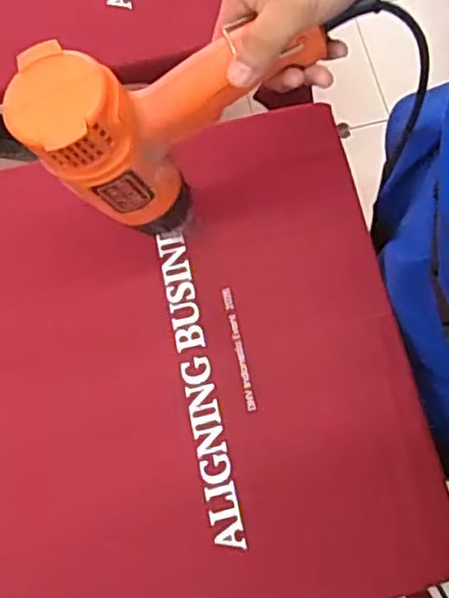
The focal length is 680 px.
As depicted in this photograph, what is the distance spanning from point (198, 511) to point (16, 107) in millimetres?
333

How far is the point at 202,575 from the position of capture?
541mm

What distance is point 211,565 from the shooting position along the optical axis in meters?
0.542

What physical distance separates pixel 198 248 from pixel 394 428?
0.710ft

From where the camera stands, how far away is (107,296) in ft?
1.893

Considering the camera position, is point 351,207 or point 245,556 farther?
point 351,207

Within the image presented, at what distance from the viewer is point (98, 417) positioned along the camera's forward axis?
0.559 m

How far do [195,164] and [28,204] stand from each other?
0.143m

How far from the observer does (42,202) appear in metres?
0.582

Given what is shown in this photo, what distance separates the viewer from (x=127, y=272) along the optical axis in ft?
1.903

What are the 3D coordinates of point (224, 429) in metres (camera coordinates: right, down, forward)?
(0.002, 0.099, 0.561)

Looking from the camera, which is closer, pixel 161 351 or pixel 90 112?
pixel 90 112

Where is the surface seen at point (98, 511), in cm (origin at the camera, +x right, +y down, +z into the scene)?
(-9.1, 15.3, 54.8)

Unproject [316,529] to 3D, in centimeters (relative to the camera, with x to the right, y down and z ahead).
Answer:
(7.2, 17.0, 54.6)

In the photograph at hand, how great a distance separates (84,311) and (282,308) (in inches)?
6.38

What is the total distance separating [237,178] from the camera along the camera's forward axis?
0.591m

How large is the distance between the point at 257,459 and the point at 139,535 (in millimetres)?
101

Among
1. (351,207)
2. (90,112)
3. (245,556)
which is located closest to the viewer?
(90,112)

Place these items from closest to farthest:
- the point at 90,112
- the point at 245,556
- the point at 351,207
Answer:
the point at 90,112
the point at 245,556
the point at 351,207

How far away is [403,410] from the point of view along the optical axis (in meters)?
0.556

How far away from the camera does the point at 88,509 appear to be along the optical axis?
54.8 centimetres

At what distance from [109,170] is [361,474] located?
0.310 meters
